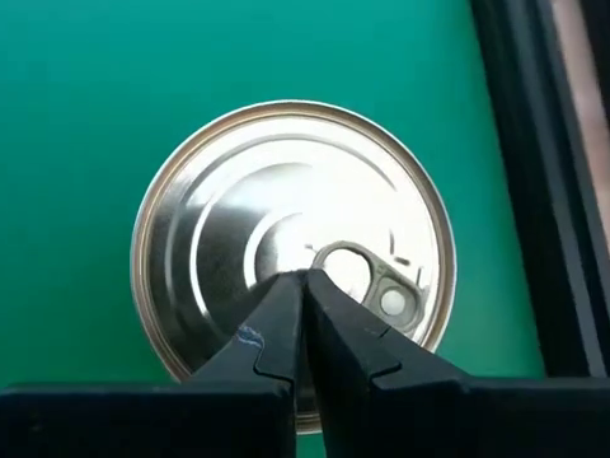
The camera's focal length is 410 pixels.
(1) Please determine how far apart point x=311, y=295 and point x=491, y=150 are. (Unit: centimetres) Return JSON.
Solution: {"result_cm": 11.6}
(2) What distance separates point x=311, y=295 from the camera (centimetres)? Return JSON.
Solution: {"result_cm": 9.3}
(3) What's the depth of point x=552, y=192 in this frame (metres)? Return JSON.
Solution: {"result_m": 0.158}
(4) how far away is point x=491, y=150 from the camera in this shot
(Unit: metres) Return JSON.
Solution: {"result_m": 0.170}
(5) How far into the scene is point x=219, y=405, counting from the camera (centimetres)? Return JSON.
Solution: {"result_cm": 3.4}
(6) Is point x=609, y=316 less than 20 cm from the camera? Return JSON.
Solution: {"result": true}
